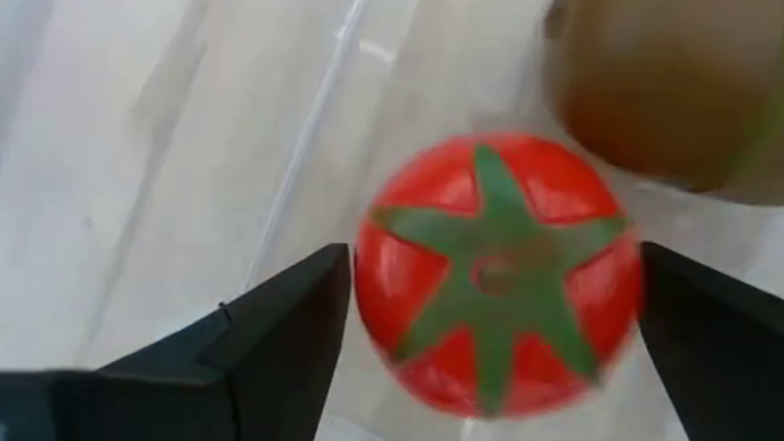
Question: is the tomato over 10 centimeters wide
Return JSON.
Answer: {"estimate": false}

